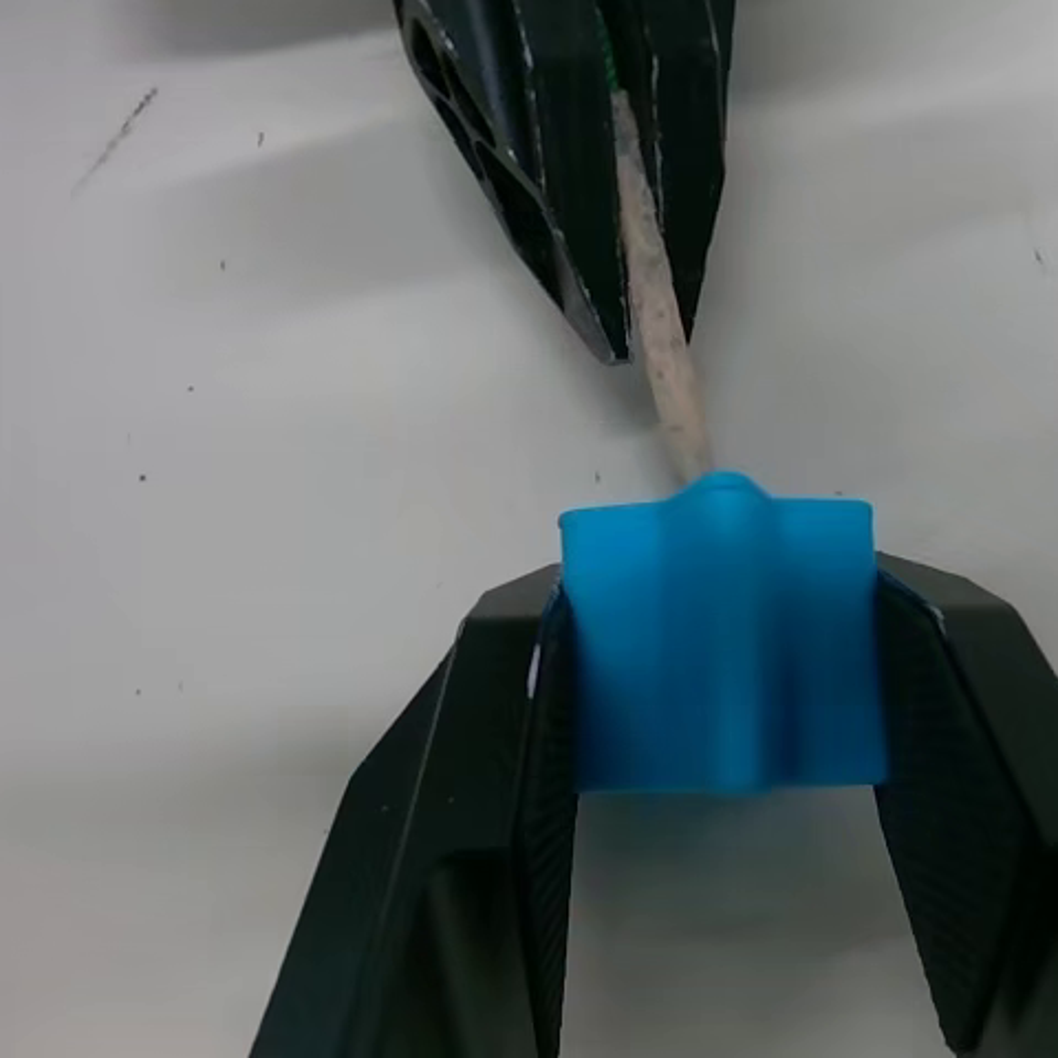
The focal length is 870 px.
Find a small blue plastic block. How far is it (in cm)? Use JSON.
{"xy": [721, 600], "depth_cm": 7.8}
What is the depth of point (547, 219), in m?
0.090
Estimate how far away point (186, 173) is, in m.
0.122
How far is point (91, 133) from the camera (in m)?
0.125
